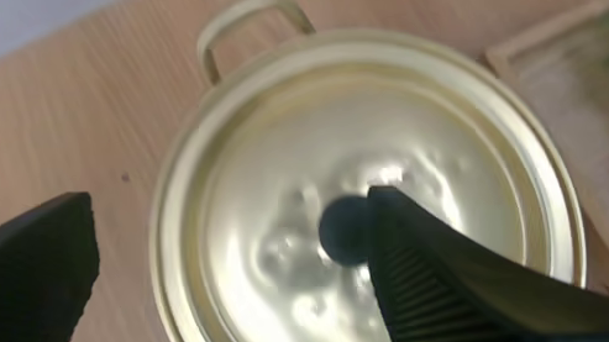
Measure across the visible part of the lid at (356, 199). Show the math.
Real span ≈ 17.3 cm
Opposite edges: (153, 199), (577, 199)
Span in pixels = 577 − 153 = 424 px
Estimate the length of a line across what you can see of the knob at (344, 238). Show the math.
Real span ≈ 2.6 cm
Opposite edges: (344, 196), (344, 266)
Span in pixels = 266 − 196 = 70 px
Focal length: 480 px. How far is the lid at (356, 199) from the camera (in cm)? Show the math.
Distance from the camera = focal length × real span / span in pixels = 480 × 17.3 / 424 = 19.6 cm
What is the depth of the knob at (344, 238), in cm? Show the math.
Distance from the camera = focal length × real span / span in pixels = 480 × 2.6 / 70 = 17.8 cm
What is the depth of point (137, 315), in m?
0.264
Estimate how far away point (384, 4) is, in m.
0.303
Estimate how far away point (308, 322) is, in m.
0.188
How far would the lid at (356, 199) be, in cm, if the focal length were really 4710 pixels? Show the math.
Distance from the camera = focal length × real span / span in pixels = 4710 × 17.3 / 424 = 192.2 cm
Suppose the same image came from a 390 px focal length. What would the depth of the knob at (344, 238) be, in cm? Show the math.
Distance from the camera = focal length × real span / span in pixels = 390 × 2.6 / 70 = 14.5 cm
